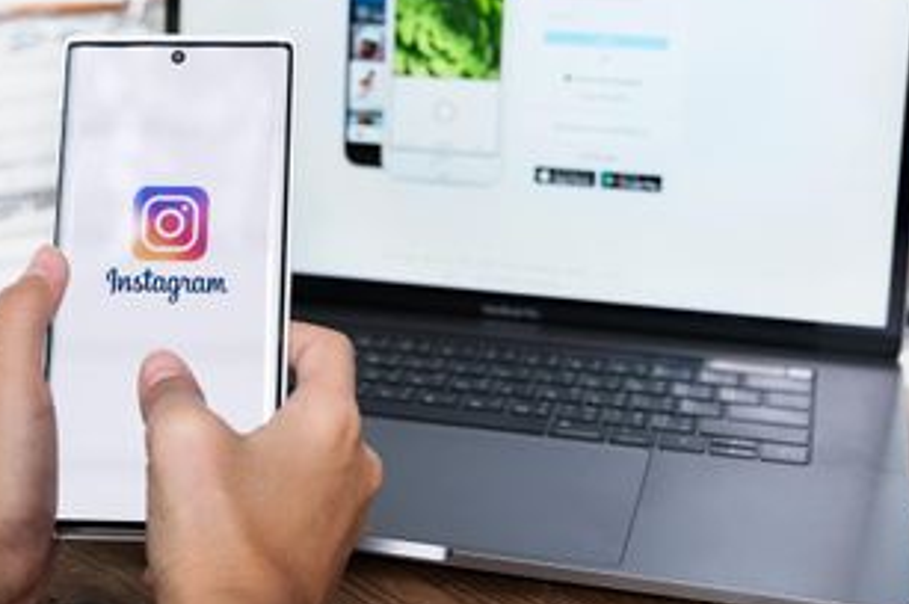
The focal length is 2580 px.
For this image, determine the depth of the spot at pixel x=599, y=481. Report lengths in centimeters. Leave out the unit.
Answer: 99
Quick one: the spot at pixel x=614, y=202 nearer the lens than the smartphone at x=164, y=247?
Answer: Nope
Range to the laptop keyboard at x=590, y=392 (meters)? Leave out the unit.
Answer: 1.06
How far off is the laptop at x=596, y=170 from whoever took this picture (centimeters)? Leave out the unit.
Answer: 111
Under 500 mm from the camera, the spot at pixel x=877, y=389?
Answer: Nope
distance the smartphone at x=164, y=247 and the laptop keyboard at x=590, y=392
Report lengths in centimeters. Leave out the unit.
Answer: 22
